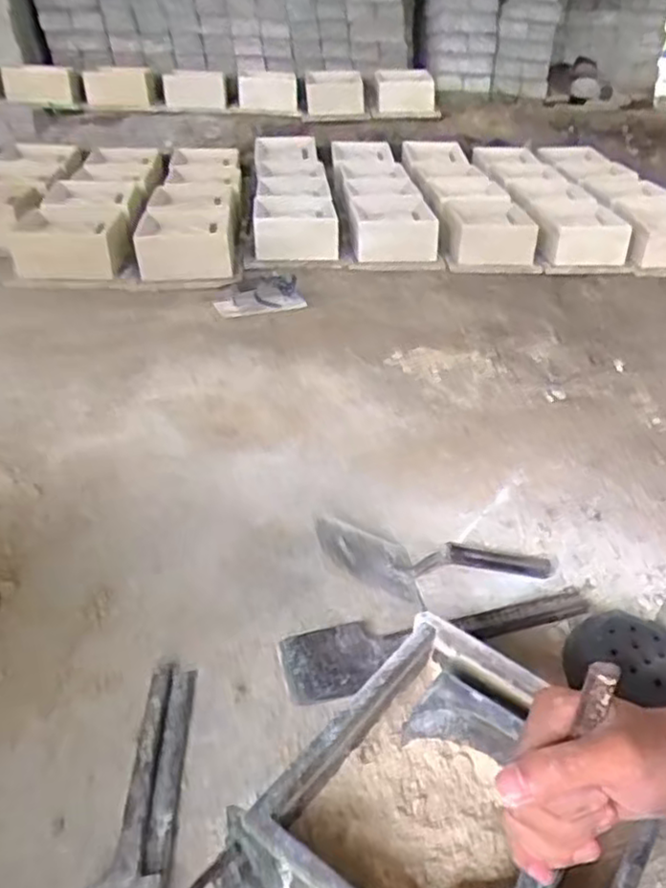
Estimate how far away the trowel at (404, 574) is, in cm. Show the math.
Endpoints: (315, 529), (555, 572)
True size ≈ 28.0 cm
Apparent size = √((555 − 315)² + (572 − 529)²) = 244 px
Focal length ≈ 710 px
Distance from the camera = focal length × true size ÷ apparent size = 710 × 28.0 ÷ 244 = 81.5 cm
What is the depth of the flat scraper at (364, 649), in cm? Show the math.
Endpoints: (284, 675), (589, 606)
True size ≈ 33.7 cm
Apparent size = √((589 − 284)² + (675 − 606)²) = 313 px
Distance from the camera = focal length × true size ÷ apparent size = 710 × 33.7 ÷ 313 = 76.4 cm
